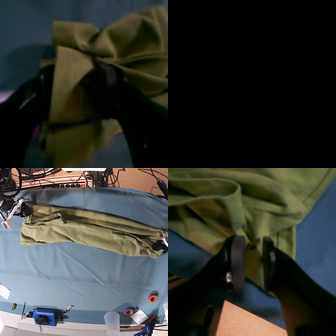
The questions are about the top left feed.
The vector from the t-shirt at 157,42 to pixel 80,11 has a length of 9.0 centimeters.
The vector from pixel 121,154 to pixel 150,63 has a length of 11.4 centimeters.
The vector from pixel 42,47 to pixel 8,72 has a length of 3.8 centimeters.
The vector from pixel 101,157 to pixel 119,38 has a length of 13.3 centimeters.
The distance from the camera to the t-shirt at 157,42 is 14.2 centimeters.
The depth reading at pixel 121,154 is 15.4 centimeters.
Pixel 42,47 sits 12.2 centimeters from the camera.
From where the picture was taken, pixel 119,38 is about 12.9 centimeters away.
